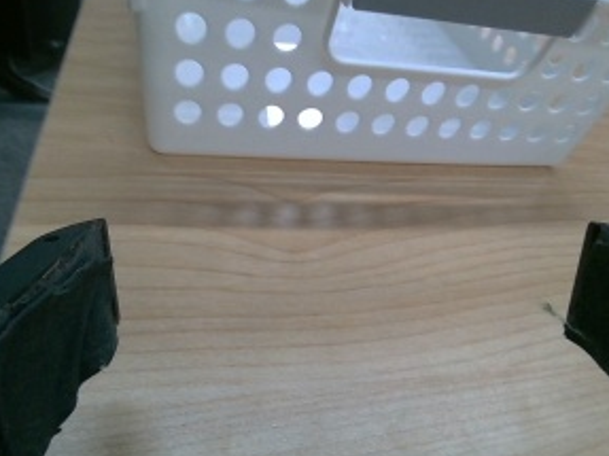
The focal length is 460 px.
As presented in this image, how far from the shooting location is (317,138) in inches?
7.20

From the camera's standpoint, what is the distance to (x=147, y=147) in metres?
0.179

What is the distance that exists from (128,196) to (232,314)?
60mm

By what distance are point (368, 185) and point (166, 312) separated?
0.098 metres

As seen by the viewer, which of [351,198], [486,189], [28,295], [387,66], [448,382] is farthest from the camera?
[486,189]

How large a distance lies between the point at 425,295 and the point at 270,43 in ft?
0.321

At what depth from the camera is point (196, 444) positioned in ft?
0.360

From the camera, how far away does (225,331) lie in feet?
0.432

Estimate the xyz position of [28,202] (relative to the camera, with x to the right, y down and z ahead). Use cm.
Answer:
(-9.1, -0.8, 14.9)

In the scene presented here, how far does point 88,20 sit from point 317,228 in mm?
177

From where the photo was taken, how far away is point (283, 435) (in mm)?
115

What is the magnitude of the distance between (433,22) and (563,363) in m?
0.247

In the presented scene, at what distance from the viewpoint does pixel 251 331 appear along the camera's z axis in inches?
5.26

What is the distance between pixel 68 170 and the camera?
162 mm

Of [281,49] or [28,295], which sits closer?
[28,295]

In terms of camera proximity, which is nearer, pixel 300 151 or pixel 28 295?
pixel 28 295

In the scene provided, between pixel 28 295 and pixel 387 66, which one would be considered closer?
pixel 28 295

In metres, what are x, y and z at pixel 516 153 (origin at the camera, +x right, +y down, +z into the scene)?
(0.096, -0.034, 0.211)

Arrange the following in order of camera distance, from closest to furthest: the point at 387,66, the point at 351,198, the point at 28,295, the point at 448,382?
the point at 28,295, the point at 448,382, the point at 387,66, the point at 351,198

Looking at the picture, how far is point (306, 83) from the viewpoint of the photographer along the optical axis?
161 mm

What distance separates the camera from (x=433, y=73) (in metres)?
0.168

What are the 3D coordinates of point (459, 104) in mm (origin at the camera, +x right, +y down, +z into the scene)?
(61, -48, 182)

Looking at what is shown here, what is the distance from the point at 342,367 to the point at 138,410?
56mm
